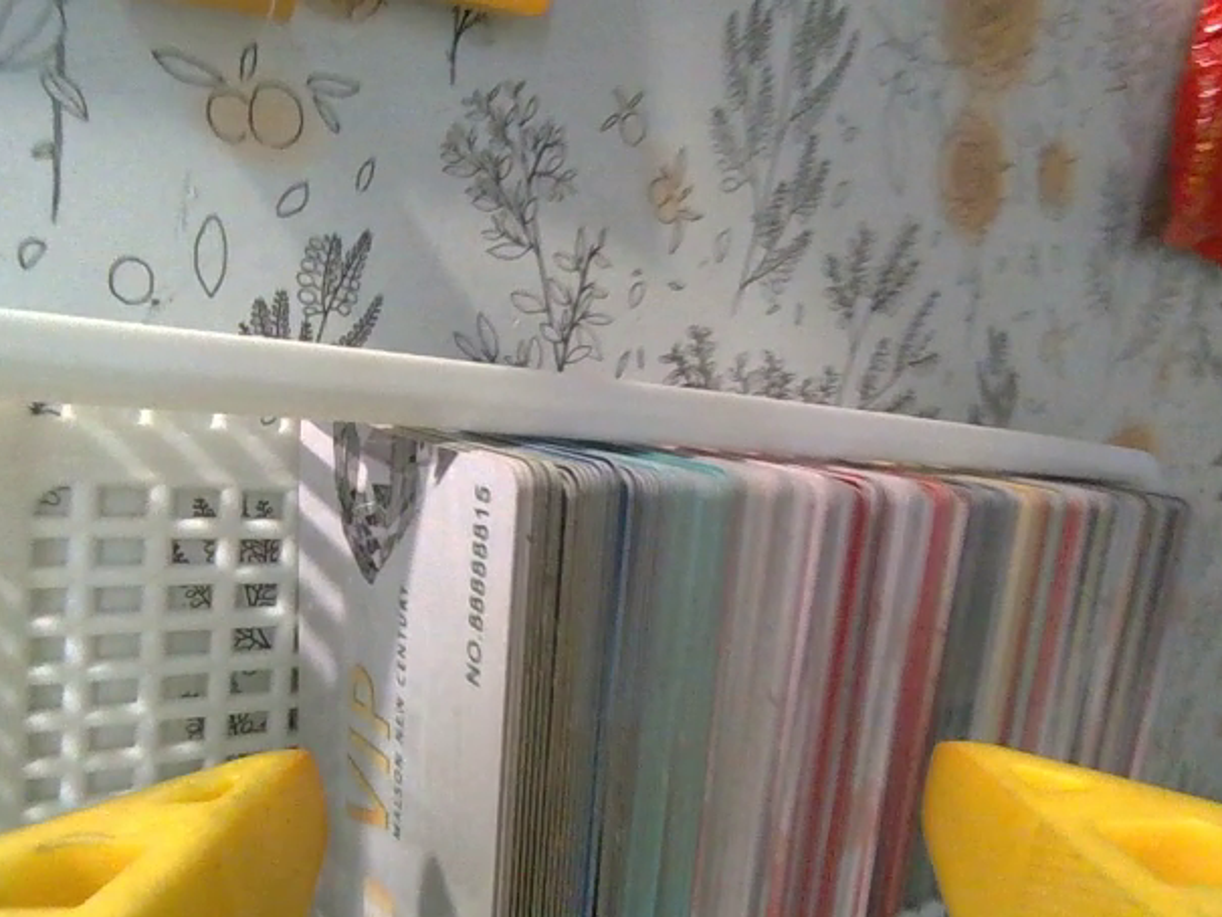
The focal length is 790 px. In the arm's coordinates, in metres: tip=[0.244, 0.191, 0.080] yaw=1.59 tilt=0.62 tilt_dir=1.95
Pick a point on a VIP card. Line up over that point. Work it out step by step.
VIP card: pixel (398, 750)
Going straight down, the gripper lands at: (589, 753)
Offset right in the picture ~ -0.018 m
Offset up in the picture ~ -0.005 m
Picture right, in the arm's axes = (cos(yaw), sin(yaw)) = (cos(1.59), sin(1.59)) = (-0.019, 1.000)
Picture up, in the arm's axes = (-sin(yaw), cos(yaw)) = (-1.000, -0.019)
Move = offset right * picture right + offset up * picture up = -0.018 * (-0.019, 1.000) + (-0.005) * (-1.000, -0.019) = (0.005, -0.018) m
Goal = tip + move = (0.244, 0.191) + (0.005, -0.018) = (0.249, 0.173) m
Length of the move = sqrt(0.005**2 + (-0.018)**2) = 0.019 m
Lined up before the move (within 0.02 m)? 0.019 < 0.02, so yes
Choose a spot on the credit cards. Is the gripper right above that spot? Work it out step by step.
Credit cards: pixel (772, 707)
Going straight down, the gripper lands at: (589, 753)
Offset right in the picture ~ 0.031 m
Offset up in the picture ~ -0.004 m
Picture right, in the arm's axes = (cos(yaw), sin(yaw)) = (cos(1.59), sin(1.59)) = (-0.019, 1.000)
Picture up, in the arm's axes = (-sin(yaw), cos(yaw)) = (-1.000, -0.019)
Move = offset right * picture right + offset up * picture up = 0.031 * (-0.019, 1.000) + (-0.004) * (-1.000, -0.019) = (0.003, 0.031) m
Goal = tip + move = (0.244, 0.191) + (0.003, 0.031) = (0.247, 0.222) m
Length of the move = sqrt(0.003**2 + 0.031**2) = 0.031 m
Lined up (within 0.02 m)? 0.031 >= 0.02, so no
